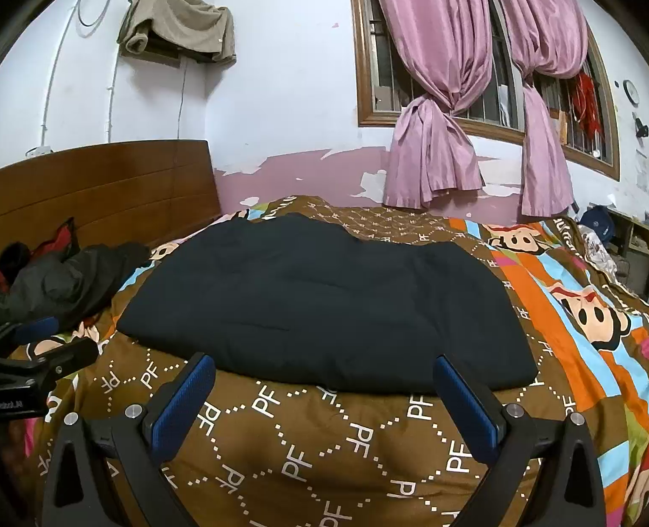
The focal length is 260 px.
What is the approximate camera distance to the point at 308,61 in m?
1.097

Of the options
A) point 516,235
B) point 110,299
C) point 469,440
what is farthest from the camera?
point 516,235

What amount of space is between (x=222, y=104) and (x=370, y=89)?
865 mm

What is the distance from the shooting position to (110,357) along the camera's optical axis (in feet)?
0.890

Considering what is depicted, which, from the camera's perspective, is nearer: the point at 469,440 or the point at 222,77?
the point at 469,440

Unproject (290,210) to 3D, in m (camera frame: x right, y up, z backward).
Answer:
(-0.136, 0.217, -1.031)

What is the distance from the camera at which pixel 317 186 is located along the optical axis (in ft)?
4.413

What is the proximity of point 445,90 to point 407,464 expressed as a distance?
1.420 meters

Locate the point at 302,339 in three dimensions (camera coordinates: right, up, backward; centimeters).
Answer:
(-2.1, -7.1, -23.5)

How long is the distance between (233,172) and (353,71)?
0.892 metres

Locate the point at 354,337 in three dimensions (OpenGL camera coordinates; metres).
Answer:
(0.028, -0.068, -0.232)

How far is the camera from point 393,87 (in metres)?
1.124

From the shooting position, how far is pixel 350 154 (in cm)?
124.8

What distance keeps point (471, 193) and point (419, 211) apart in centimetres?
30.4

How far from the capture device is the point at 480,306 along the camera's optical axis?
0.257 m

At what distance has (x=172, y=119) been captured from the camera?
104.9 cm

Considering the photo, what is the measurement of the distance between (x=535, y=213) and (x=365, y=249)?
4.070ft

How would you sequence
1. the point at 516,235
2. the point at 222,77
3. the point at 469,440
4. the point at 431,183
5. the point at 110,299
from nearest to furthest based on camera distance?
the point at 469,440 → the point at 110,299 → the point at 516,235 → the point at 431,183 → the point at 222,77

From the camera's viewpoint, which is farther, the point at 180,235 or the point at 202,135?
the point at 202,135

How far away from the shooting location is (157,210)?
0.990m

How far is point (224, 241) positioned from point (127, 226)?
807mm

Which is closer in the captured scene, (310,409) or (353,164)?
(310,409)

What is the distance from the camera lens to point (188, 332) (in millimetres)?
254
